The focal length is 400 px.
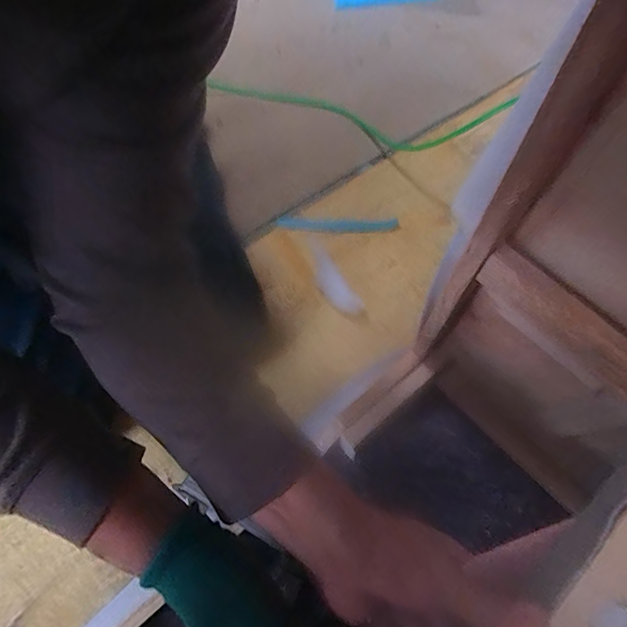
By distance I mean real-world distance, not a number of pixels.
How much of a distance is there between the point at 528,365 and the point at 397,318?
0.830 feet

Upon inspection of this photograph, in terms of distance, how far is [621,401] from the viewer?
14.43 inches

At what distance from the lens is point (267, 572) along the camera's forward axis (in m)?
0.290

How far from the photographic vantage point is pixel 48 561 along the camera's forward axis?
533 millimetres

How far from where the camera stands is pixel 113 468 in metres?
0.286

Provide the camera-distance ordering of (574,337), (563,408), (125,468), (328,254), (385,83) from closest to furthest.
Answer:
1. (125,468)
2. (574,337)
3. (563,408)
4. (328,254)
5. (385,83)

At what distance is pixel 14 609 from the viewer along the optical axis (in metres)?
0.514

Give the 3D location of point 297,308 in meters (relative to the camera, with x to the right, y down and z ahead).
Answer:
(-0.027, -0.008, 0.686)

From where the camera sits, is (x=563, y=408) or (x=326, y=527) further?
(x=563, y=408)

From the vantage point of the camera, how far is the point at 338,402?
605 millimetres

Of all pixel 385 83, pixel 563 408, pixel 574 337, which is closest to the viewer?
pixel 574 337

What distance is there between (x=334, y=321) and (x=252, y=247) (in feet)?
0.695

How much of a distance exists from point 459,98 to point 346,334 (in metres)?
0.649

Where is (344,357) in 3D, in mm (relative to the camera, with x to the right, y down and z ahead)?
(49, 70, 638)

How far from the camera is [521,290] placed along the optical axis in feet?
1.097

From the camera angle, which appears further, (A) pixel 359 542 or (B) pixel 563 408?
(B) pixel 563 408

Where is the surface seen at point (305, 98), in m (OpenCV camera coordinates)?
(-0.019, -0.492, 0.911)

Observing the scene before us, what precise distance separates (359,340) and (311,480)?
1.265ft

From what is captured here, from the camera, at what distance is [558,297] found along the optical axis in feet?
1.047

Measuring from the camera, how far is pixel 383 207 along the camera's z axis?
2.529 feet

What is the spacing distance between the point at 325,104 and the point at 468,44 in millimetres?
424

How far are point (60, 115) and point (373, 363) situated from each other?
0.504 meters
